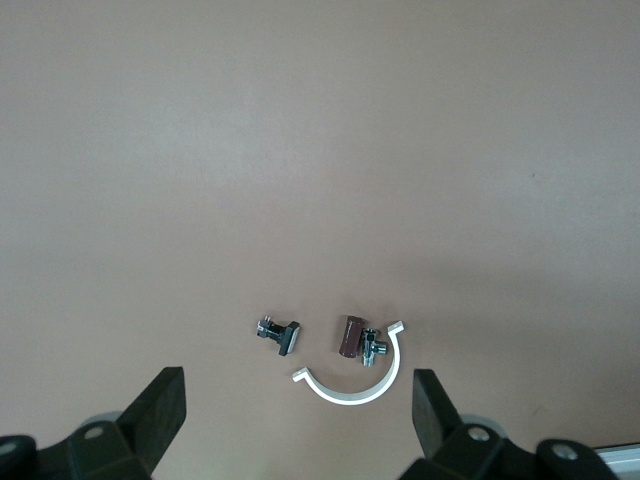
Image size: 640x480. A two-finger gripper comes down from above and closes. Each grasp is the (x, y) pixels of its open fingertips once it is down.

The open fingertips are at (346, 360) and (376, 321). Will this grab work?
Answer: Yes

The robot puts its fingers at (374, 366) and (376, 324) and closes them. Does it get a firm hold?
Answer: Yes

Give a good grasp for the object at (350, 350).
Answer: [[351, 361], [375, 321]]

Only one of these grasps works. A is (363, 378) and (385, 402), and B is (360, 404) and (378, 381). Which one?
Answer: A

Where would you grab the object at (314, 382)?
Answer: [[365, 381], [365, 407]]

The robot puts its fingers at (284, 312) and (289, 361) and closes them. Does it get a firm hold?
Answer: Yes

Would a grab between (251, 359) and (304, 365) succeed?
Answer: No

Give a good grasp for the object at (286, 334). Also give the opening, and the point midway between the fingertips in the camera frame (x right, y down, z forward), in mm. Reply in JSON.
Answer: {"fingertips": [[276, 355], [279, 320]], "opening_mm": 61, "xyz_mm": [-74, 153, 636]}

